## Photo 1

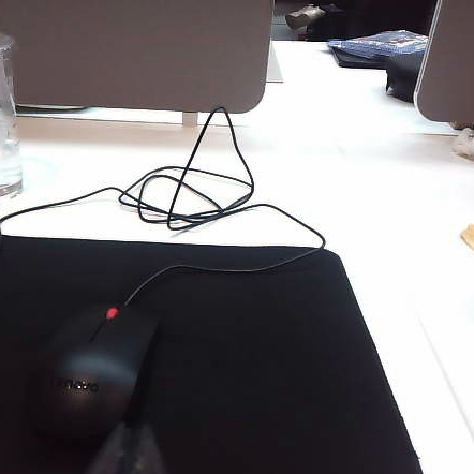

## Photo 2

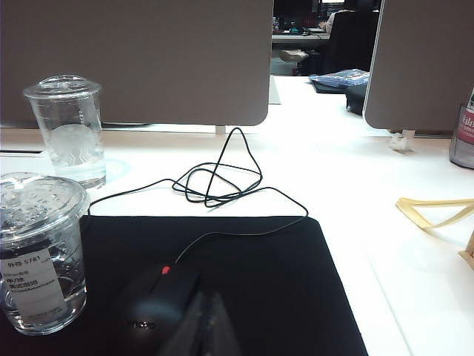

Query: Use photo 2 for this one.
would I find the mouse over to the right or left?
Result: left
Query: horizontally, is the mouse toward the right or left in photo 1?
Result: left
